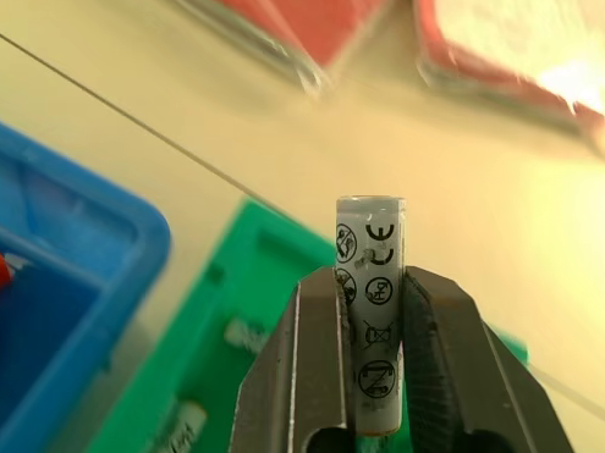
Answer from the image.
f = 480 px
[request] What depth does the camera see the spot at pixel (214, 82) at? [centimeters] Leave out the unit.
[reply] 29.1
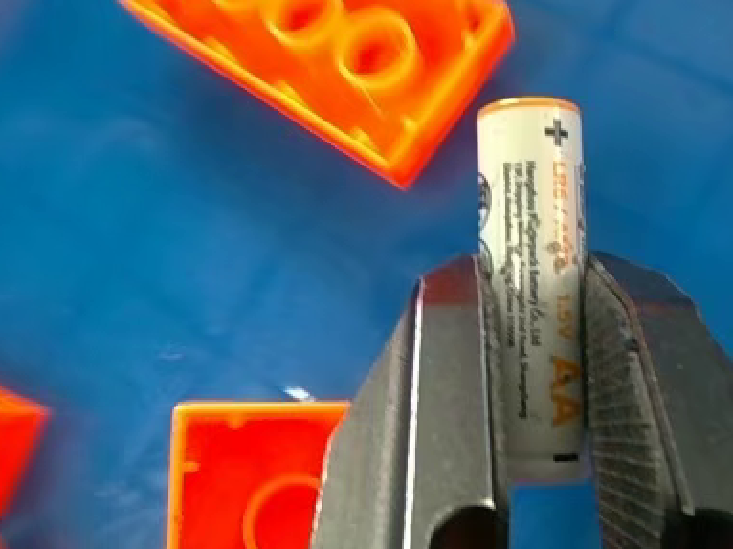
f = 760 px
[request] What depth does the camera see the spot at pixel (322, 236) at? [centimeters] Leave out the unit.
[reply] 11.9
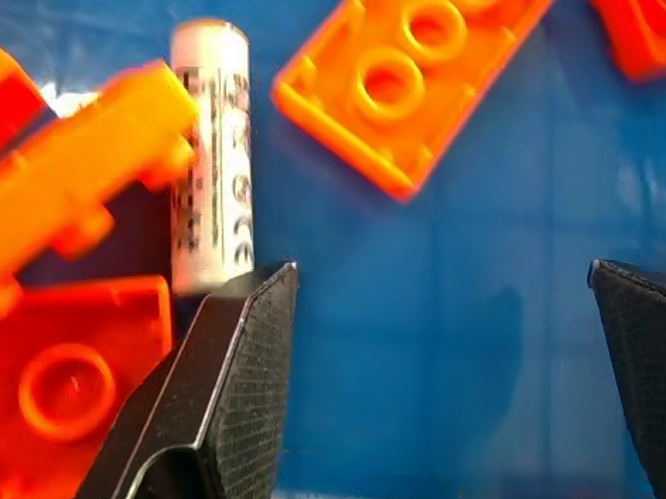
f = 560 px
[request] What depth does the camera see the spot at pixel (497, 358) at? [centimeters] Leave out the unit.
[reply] 10.9
